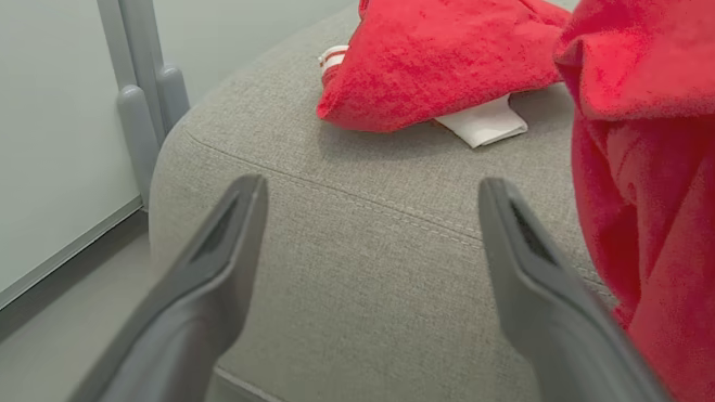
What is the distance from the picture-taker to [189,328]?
2.91 inches

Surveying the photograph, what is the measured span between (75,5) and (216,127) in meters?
0.30

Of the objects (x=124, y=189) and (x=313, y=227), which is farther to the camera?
(x=124, y=189)

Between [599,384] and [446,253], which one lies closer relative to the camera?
[599,384]

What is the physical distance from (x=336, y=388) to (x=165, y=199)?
0.20 meters

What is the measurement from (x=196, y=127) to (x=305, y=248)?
0.14 m

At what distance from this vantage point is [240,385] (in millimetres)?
472

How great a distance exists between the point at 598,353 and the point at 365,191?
27.5cm

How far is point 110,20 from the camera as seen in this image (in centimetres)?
60.4

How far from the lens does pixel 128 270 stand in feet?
2.38

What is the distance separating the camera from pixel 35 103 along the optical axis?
1.819 ft

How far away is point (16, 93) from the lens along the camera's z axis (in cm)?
53.3

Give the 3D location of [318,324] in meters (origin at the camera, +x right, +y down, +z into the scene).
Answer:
(-0.026, 0.084, 0.371)

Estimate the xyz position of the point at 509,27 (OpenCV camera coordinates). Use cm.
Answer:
(9.6, -10.9, 32.6)

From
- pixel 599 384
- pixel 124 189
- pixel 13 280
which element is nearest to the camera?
pixel 599 384

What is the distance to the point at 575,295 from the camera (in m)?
0.08

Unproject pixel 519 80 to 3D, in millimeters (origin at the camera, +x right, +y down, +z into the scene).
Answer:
(99, -74, 319)

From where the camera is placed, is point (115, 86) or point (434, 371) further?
point (115, 86)

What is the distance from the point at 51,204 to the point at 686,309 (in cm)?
64.5

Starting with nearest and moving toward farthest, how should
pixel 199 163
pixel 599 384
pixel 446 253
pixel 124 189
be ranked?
pixel 599 384 < pixel 446 253 < pixel 199 163 < pixel 124 189

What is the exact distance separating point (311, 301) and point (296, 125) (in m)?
0.12

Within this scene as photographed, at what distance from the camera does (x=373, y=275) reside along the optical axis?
336mm

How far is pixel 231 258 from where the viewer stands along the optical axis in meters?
0.08
